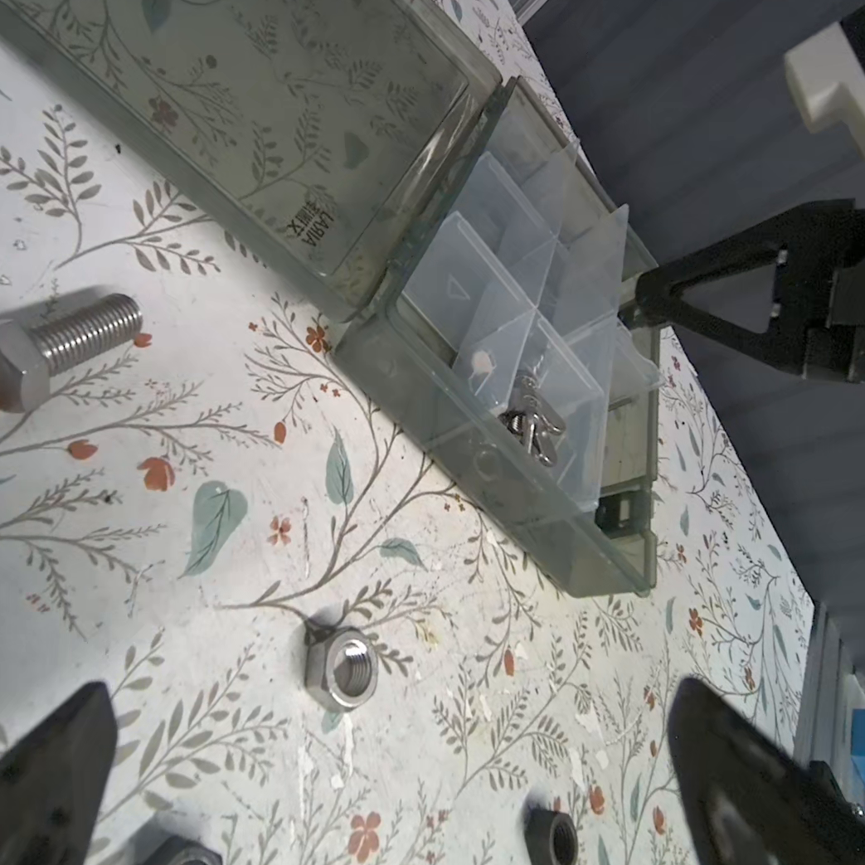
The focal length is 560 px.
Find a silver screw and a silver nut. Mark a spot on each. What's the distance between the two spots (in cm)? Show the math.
Silver screw: at (12, 357), depth ≈ 15.3 cm
Silver nut: at (343, 668), depth ≈ 20.0 cm
Difference across the image ≈ 13.3 cm
Depth difference = 20.0 - 15.3 = 4.7 cm
Straight-line distance = √(difference across the image² + depth difference²) = √(13.3² + 4.7²) = 14.1 cm
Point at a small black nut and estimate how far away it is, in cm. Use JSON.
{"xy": [548, 826], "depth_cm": 23.5}
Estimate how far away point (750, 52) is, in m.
0.541
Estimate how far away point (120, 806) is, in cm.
15.3
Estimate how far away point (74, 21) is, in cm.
23.4
